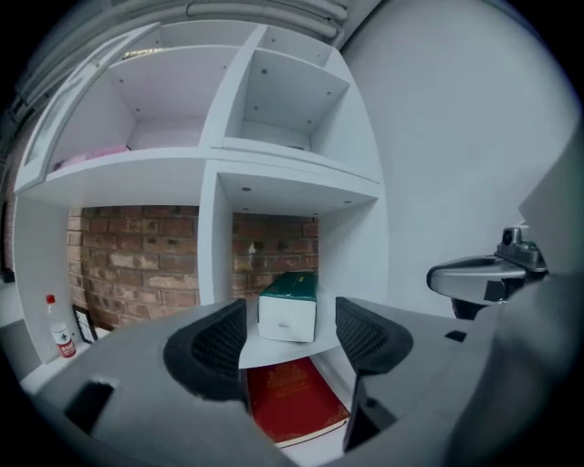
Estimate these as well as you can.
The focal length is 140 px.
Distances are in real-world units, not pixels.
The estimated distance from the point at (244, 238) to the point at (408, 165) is 0.458 m.
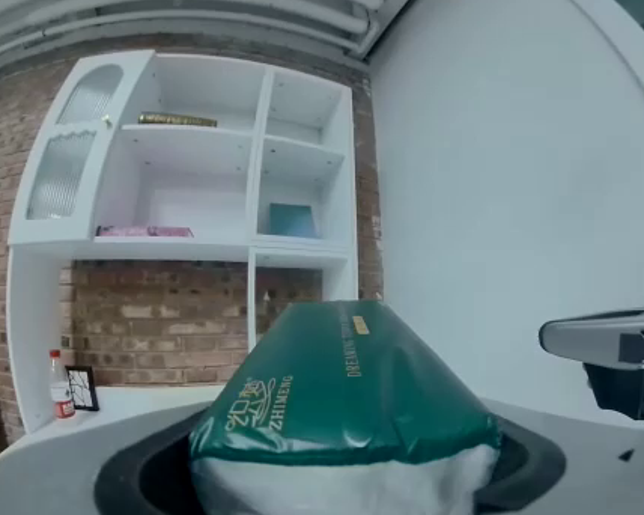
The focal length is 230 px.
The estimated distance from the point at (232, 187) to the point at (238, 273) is 0.316 m.
